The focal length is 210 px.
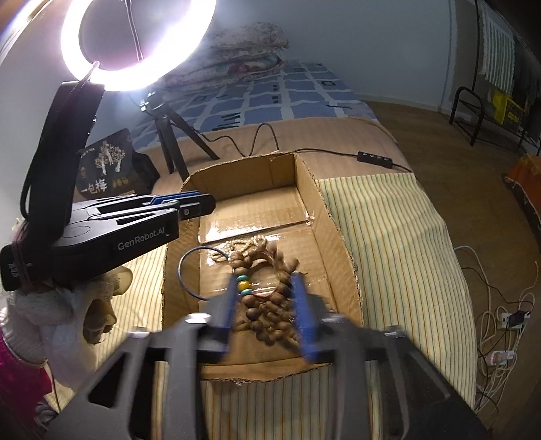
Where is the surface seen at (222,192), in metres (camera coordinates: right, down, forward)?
(-0.068, -0.050, 0.316)

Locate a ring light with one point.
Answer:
(139, 44)

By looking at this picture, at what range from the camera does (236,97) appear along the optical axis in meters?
0.713

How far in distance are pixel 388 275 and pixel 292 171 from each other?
197mm

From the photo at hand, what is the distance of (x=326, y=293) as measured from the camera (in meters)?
0.210

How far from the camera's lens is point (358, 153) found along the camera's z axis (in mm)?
350

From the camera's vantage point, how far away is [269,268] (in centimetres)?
24.4

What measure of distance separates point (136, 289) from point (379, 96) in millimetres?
1846

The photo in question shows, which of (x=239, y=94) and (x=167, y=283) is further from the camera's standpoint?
(x=239, y=94)

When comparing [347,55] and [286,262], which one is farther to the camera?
[347,55]

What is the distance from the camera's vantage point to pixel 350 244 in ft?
0.806

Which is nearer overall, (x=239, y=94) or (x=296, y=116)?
(x=296, y=116)

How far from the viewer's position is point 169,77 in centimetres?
80.1

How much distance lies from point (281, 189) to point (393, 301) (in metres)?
0.225

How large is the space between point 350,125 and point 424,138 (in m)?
0.953

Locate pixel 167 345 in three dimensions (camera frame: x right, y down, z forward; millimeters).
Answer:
(-38, 46, 64)

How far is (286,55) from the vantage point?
107.5cm

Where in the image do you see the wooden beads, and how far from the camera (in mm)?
(271, 311), 193 mm

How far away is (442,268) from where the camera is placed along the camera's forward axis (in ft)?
0.663
